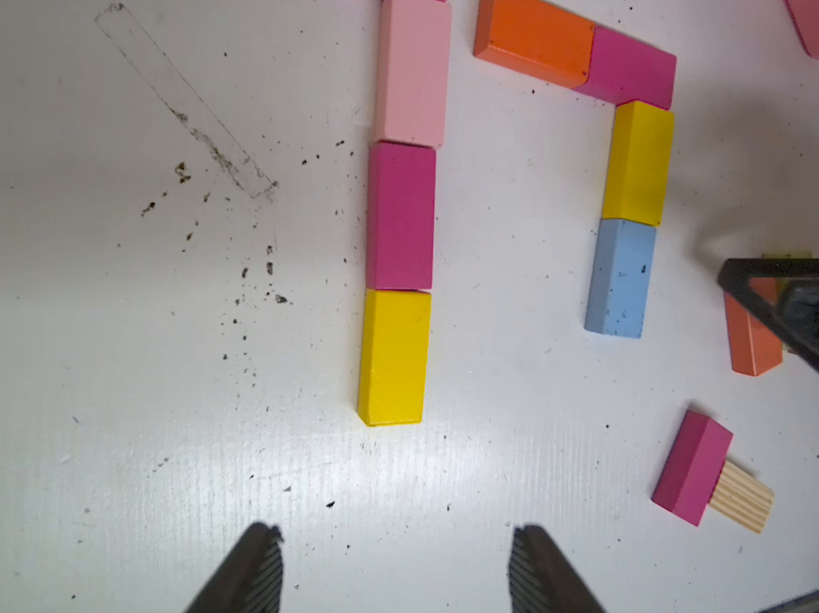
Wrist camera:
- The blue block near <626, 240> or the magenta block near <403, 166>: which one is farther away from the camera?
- The blue block.
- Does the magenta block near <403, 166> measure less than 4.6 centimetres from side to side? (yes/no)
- Yes.
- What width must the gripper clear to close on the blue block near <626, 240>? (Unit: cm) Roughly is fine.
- 3 centimetres.
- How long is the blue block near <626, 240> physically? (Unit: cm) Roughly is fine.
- 6 centimetres.
